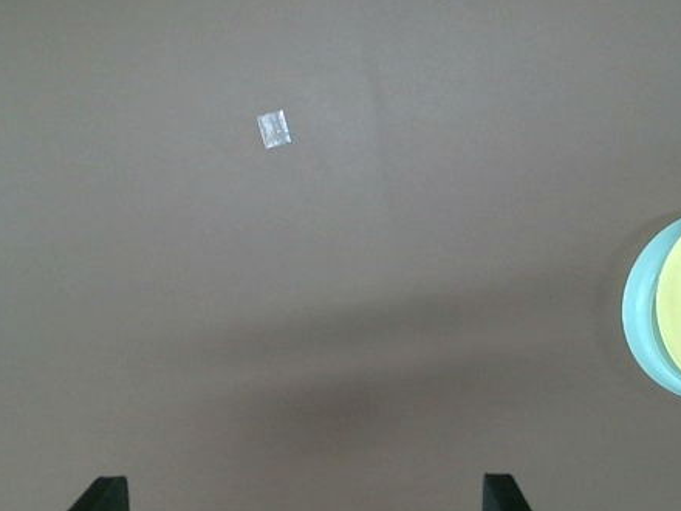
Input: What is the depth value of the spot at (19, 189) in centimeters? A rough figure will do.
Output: 55 centimetres
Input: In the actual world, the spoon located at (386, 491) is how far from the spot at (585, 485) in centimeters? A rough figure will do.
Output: I'd need a view that shows the spoon, and this one doesn't.
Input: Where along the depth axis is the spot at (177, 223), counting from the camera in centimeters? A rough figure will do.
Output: 55 centimetres
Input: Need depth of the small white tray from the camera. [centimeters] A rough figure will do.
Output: No small white tray in view, so I can't say.
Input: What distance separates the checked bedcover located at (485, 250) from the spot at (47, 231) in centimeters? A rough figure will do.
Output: I can't tell, because I don't see any checked bedcover.
